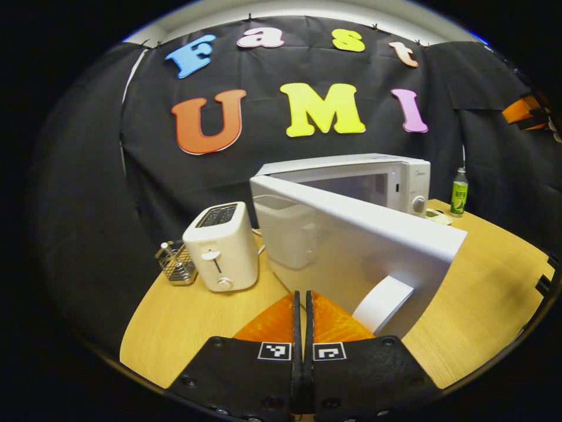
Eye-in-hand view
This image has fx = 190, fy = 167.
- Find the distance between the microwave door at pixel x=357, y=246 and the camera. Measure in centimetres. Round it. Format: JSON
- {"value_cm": 13}
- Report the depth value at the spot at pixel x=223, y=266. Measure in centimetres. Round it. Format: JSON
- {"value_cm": 33}
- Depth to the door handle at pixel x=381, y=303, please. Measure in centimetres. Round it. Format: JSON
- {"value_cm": 9}
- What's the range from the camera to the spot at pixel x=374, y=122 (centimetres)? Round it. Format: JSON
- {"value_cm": 66}
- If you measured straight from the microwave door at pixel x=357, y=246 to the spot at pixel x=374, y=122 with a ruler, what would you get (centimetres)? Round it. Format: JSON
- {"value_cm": 79}
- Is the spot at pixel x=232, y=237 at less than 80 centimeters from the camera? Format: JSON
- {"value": true}
